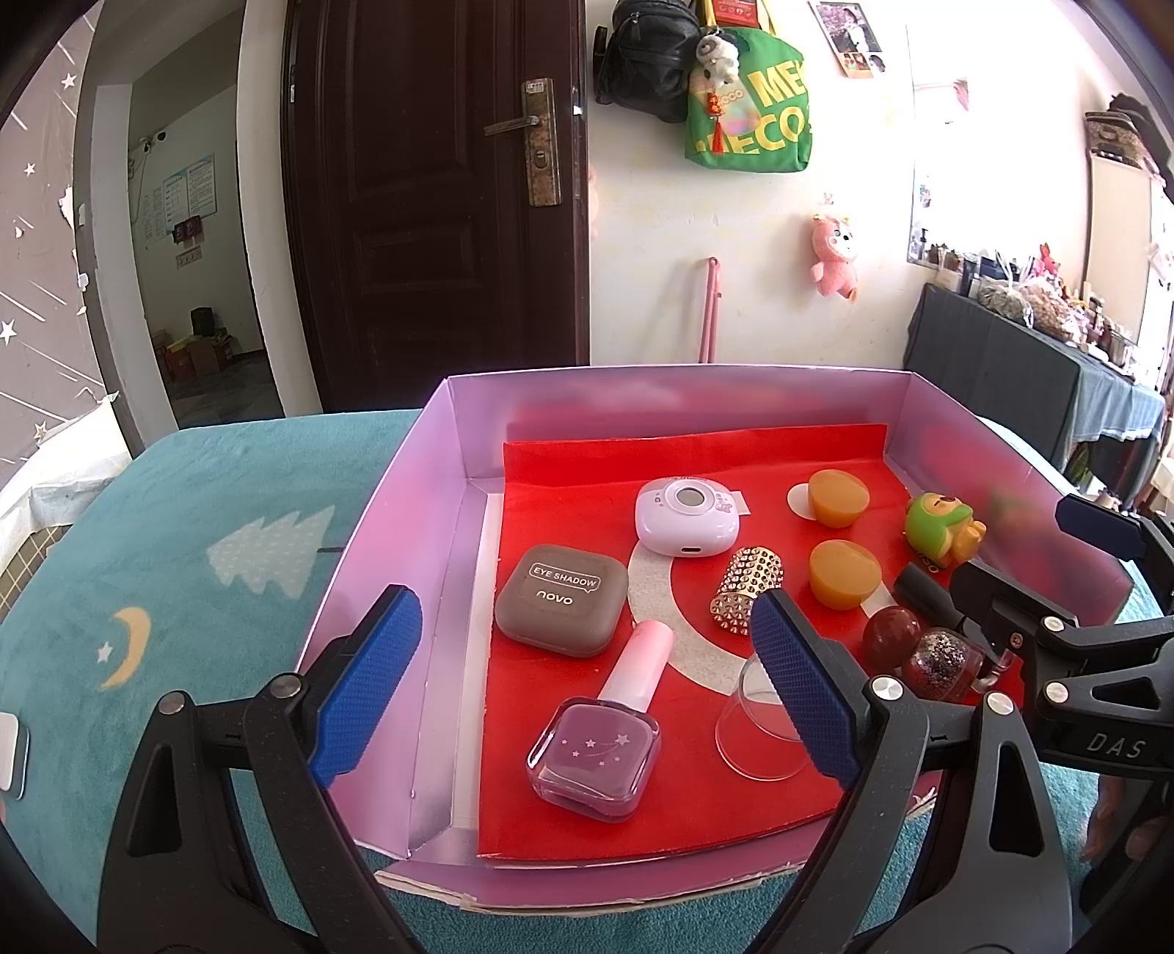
Is the brown eye shadow case at [562, 600] too wide for fingers limited to a 80 millimetres opening? Answer: No
Considering only the image's vertical axis, to reach the pink nail polish bottle at [595, 749], which way does the brown eye shadow case at [562, 600] need to move? Answer: Down
Toward which side of the image, left or right, must the pink-walled box at [400, 529] move to be horizontally centred? Answer: Right
If the robot picked up the pink nail polish bottle at [595, 749], would it need to carry it left or right to reach the pink-walled box at [400, 529]? Answer: Left
To be at the brown eye shadow case at [562, 600], must the pink nail polish bottle at [595, 749] go farther from the camera or closer to it? Answer: Farther
Relative to the pink nail polish bottle at [595, 749], is the pink-walled box at [400, 529] up or down in the image? Answer: Up
